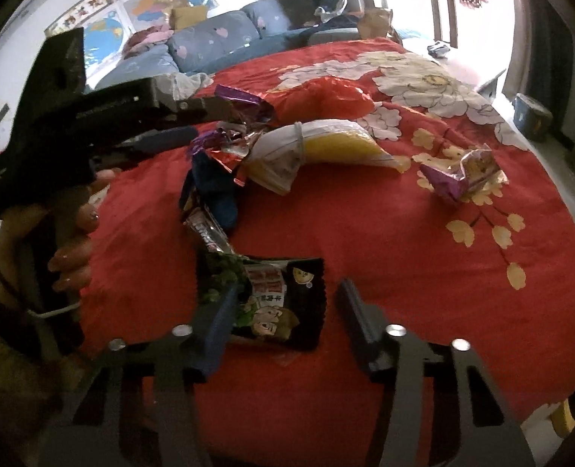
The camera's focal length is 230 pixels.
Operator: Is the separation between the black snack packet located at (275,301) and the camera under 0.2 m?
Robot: yes
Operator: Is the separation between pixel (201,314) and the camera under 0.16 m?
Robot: yes
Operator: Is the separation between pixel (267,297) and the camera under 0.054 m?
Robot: no
